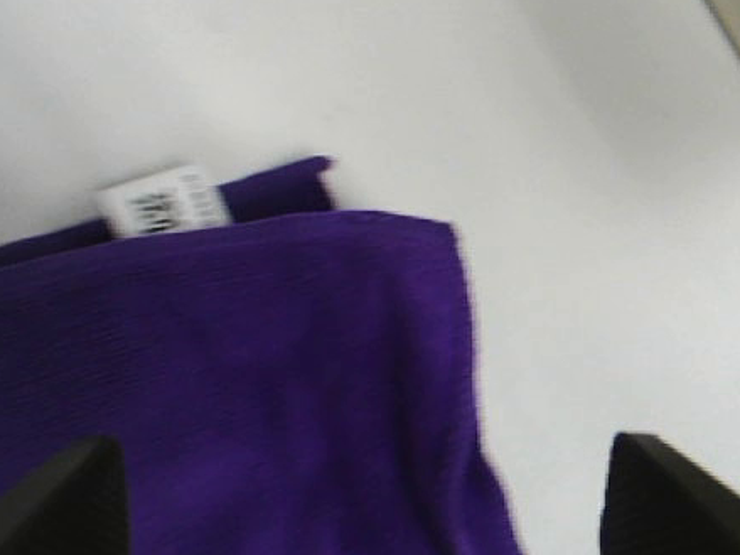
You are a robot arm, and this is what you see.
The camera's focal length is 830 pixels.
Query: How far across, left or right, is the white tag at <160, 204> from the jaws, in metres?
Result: Around 0.049 metres to the left.
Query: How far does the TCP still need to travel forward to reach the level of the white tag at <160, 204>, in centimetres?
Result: Around 9.8 centimetres forward.
